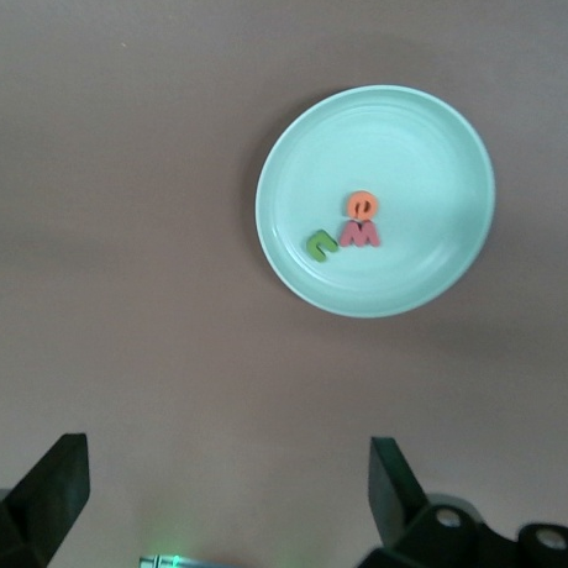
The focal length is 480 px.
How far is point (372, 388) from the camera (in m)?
0.498
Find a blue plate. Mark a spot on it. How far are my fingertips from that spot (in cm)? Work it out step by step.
Where the fingertips would meet: pixel (233, 447), depth ≈ 16.4 cm
Blue plate: pixel (392, 142), depth ≈ 40.0 cm
Forward = object depth − fingertip depth = 40.0 − 16.4 = 23.6 cm
Right of the fingertips ≈ 11.8 cm
Down from the fingertips ≈ -17.0 cm
Distance = √(forward² + right² + down²) = √(23.6² + 11.8² + (-17.0)²) = 31.4 cm
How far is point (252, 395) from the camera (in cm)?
50.6
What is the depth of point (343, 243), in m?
0.431
